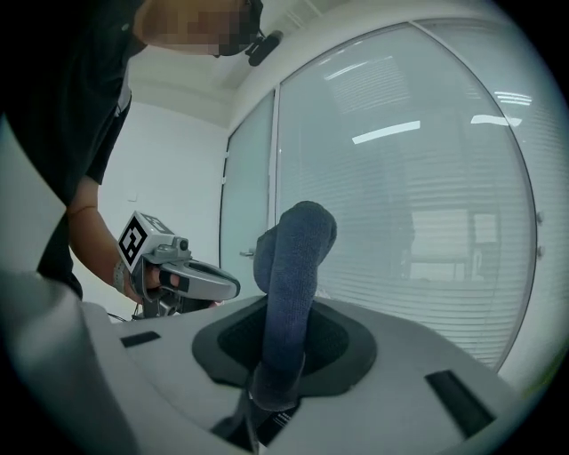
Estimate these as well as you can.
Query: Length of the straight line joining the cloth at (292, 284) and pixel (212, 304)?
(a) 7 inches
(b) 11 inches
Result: a
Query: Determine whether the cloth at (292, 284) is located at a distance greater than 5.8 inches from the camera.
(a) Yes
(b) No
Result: b
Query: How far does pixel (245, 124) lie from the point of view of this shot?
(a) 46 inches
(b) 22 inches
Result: a
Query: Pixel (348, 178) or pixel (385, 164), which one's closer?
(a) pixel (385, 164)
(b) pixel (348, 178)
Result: a
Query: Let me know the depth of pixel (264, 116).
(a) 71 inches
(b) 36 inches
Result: b
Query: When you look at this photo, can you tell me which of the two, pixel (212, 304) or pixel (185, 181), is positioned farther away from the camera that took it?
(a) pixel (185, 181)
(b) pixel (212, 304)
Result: a
